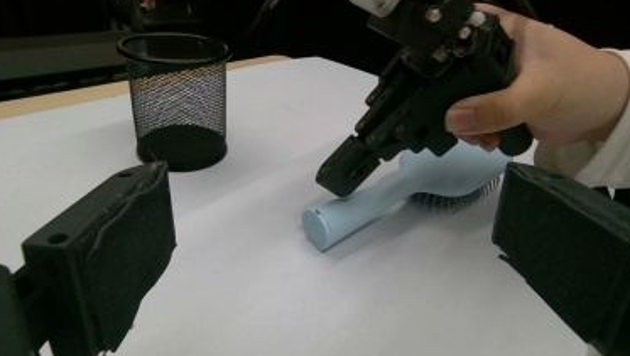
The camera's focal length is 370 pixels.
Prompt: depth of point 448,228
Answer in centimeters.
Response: 30.7cm

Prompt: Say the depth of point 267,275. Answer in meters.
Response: 0.239m

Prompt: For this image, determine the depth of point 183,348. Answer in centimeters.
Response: 19.0cm

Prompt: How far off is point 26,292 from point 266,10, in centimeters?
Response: 93.7cm

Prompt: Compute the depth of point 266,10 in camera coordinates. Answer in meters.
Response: 0.892m

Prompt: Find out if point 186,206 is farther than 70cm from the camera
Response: no

